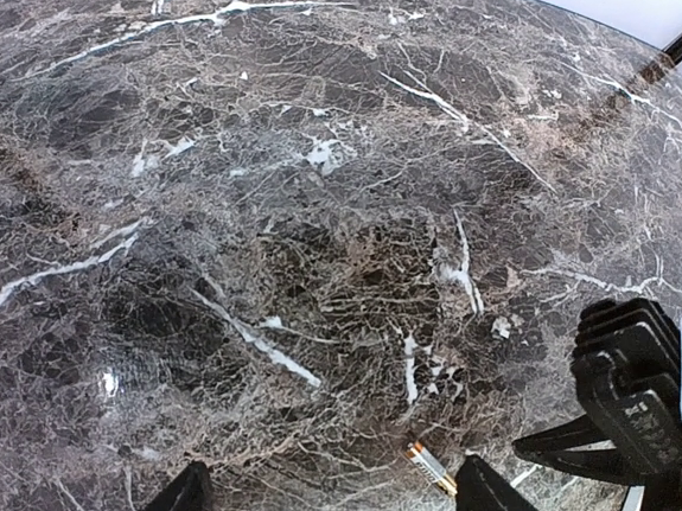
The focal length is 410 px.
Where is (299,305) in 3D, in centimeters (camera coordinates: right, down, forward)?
(-2.3, 2.7, 22.3)

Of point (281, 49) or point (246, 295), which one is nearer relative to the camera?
point (246, 295)

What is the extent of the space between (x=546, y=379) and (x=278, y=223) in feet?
0.671

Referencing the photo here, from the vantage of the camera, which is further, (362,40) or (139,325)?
(362,40)

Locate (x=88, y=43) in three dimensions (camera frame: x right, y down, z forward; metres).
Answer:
(-0.196, -0.169, 0.246)

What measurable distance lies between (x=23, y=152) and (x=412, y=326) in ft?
0.917

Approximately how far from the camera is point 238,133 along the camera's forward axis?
0.814 feet

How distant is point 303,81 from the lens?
0.274 m

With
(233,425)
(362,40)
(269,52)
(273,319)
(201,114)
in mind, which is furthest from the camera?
(362,40)

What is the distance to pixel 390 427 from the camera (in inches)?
8.34

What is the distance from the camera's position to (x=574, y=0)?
444 mm

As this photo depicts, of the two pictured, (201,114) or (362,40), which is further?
(362,40)

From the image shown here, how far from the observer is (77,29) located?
0.249m

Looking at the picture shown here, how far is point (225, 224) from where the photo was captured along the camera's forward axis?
0.746 feet

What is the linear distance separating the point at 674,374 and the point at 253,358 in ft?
0.615

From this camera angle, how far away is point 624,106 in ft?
1.271

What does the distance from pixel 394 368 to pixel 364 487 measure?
0.231 feet

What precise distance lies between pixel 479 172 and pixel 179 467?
0.273 m

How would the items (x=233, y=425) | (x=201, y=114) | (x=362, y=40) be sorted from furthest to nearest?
1. (x=362, y=40)
2. (x=201, y=114)
3. (x=233, y=425)

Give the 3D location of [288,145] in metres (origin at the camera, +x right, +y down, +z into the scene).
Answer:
(-0.033, -0.071, 0.254)

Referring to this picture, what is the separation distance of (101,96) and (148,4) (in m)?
0.108

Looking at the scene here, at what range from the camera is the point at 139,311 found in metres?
0.200

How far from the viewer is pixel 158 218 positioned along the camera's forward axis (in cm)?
21.9
